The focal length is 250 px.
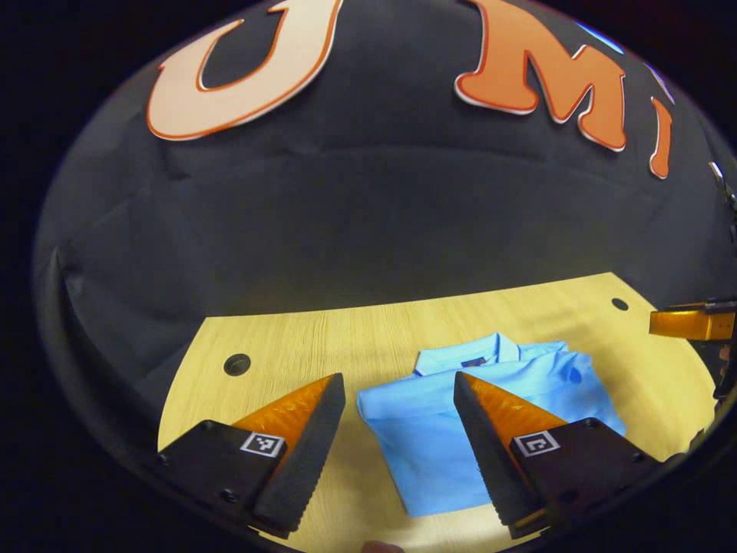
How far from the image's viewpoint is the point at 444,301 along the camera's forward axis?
0.48m

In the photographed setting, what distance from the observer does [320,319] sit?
473 mm

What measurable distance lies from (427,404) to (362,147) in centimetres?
37.2

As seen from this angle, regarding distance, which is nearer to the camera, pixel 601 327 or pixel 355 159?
pixel 355 159

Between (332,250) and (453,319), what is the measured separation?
0.26m

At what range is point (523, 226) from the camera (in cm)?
33.5

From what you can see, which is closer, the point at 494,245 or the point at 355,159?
the point at 355,159

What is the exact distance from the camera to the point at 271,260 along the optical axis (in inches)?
14.45

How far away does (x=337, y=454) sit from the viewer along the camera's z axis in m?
0.23

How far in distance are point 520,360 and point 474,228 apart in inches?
9.83

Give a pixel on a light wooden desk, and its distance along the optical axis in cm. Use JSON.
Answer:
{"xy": [384, 330], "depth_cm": 43.2}

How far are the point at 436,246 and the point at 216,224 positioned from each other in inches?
13.31

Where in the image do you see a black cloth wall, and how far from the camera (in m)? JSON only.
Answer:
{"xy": [384, 215], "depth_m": 0.319}

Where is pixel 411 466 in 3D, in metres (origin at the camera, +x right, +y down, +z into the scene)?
(0.042, 0.255, 0.204)

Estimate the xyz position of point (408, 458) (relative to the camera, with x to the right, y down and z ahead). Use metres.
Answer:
(0.040, 0.247, 0.215)

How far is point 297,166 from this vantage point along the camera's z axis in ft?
0.86

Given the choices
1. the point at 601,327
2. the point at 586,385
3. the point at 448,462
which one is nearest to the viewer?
the point at 448,462

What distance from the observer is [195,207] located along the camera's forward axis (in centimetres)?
28.1

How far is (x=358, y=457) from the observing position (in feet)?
0.74
